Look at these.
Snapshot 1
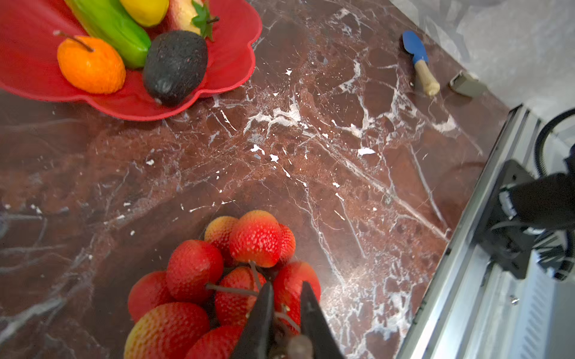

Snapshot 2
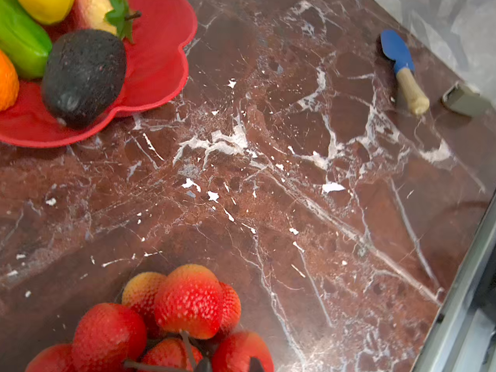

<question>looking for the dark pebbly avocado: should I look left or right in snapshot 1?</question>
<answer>Left.</answer>
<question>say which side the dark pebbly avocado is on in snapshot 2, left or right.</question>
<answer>Left.</answer>
